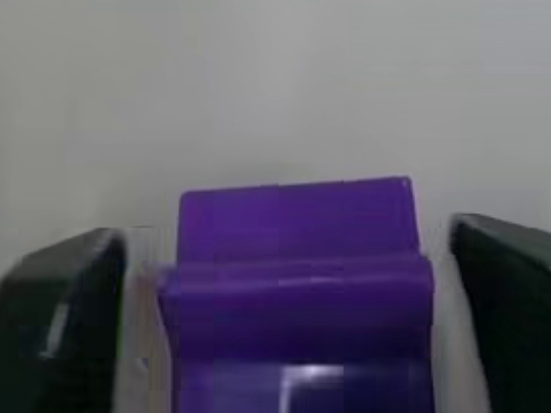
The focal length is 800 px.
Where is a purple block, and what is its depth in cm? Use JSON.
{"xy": [297, 316], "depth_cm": 9.1}
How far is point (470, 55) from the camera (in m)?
0.124
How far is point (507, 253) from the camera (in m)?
0.091
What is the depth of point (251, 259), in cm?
9.8
